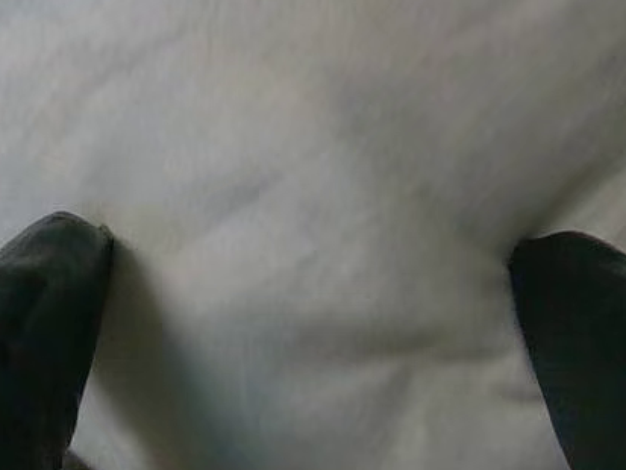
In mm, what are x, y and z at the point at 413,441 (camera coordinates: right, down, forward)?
(15, 32, 100)

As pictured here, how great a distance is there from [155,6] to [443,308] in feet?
0.201

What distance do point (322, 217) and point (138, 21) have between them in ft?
0.125

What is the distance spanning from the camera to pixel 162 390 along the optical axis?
9.5 cm

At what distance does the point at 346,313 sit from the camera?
92mm

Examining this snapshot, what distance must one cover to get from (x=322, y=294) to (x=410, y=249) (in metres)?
0.015

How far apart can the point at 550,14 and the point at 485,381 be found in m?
0.055

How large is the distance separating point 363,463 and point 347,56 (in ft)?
0.205

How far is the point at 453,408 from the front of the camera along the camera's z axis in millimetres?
100

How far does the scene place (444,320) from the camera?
0.319ft

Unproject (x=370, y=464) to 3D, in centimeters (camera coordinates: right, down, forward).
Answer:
(0.9, 3.6, 10.0)

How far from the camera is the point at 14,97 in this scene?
0.094 meters

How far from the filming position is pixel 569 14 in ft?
0.284

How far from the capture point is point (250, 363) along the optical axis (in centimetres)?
9.3

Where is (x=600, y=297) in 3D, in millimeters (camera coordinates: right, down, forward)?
(36, 8, 82)

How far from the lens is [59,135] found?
92 millimetres

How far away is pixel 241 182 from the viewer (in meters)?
0.088
